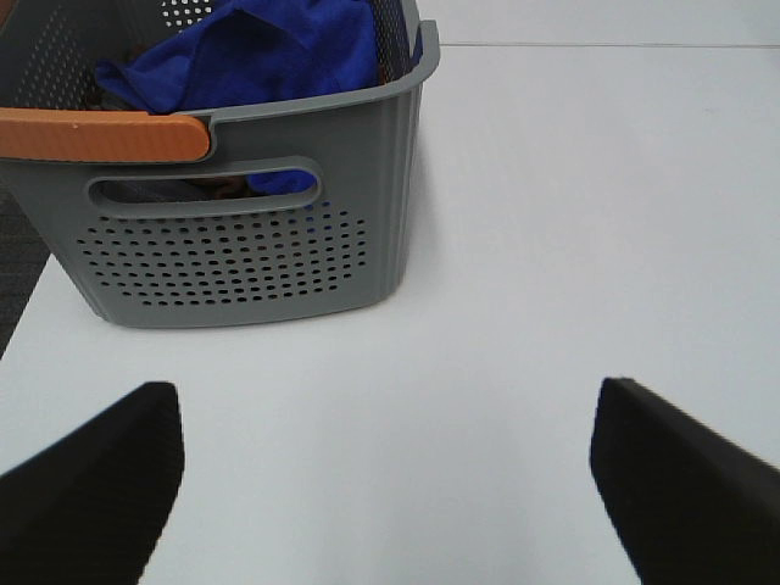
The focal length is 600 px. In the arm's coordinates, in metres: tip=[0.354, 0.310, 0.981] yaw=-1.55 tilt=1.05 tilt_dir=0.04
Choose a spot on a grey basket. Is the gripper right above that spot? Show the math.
Grey basket: pixel (245, 256)
Spot straight below the gripper: below the image
Offset right in the image ≈ -0.086 m
Offset up in the image ≈ 0.183 m
Image right, in the arm's axes = (cos(yaw), sin(yaw)) = (cos(-1.55), sin(-1.55)) = (0.021, -1.000)
Image up, in the arm's axes = (-sin(yaw), cos(yaw)) = (1.000, 0.021)
Move = offset right × image right + offset up × image up = -0.086 × (0.021, -1.000) + 0.183 × (1.000, 0.021) = (0.181, 0.090) m
Target = tip + move = (0.354, 0.310) + (0.181, 0.090) = (0.535, 0.400) m
Distance to move = √(0.181² + 0.090²) = 0.202 m
Lined up (within 0.02 m)? 0.202 ≥ 0.02, so no
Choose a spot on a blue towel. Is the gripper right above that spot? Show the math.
Blue towel: pixel (262, 50)
Spot straight below the gripper: below the image
Offset right in the image ≈ -0.096 m
Offset up in the image ≈ 0.370 m
Image right, in the arm's axes = (cos(yaw), sin(yaw)) = (cos(-1.55), sin(-1.55)) = (0.021, -1.000)
Image up, in the arm's axes = (-sin(yaw), cos(yaw)) = (1.000, 0.021)
Move = offset right × image right + offset up × image up = -0.096 × (0.021, -1.000) + 0.370 × (1.000, 0.021) = (0.368, 0.104) m
Target = tip + move = (0.354, 0.310) + (0.368, 0.104) = (0.722, 0.414) m
Distance to move = √(0.368² + 0.104²) = 0.382 m
Lined up (within 0.02 m)? 0.382 ≥ 0.02, so no
